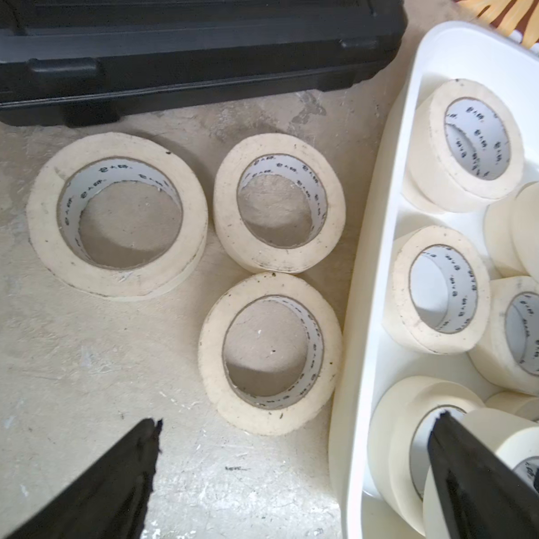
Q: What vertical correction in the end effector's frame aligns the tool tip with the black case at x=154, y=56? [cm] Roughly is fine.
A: 11 cm up.
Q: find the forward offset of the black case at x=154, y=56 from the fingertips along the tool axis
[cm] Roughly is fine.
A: 19 cm forward.
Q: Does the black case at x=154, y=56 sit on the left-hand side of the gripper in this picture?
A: Yes
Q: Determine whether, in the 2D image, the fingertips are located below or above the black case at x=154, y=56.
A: Below.
